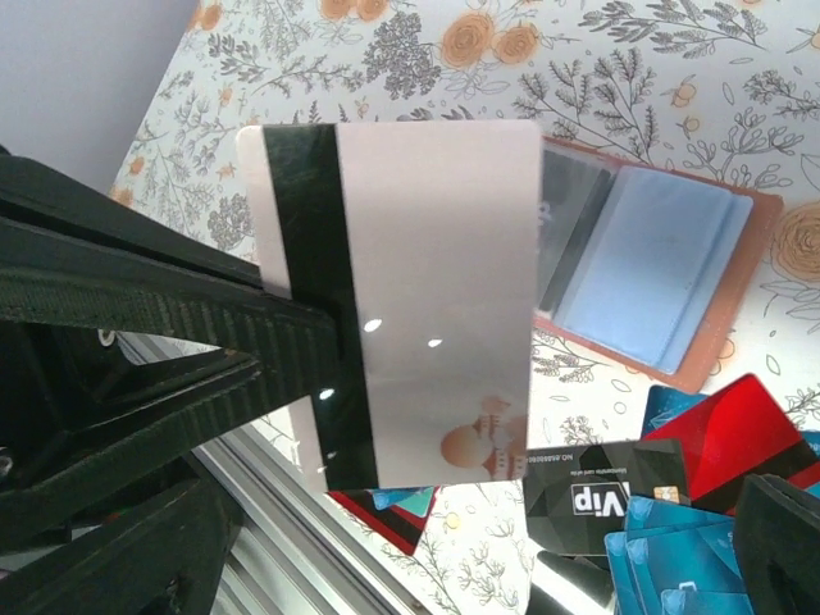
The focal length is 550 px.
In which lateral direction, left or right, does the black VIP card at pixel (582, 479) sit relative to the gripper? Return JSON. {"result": "right"}
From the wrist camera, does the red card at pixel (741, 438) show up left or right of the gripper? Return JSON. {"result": "right"}
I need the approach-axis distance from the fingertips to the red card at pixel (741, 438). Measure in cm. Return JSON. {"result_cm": 13.6}
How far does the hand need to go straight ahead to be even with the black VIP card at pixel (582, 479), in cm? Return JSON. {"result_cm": 15.0}
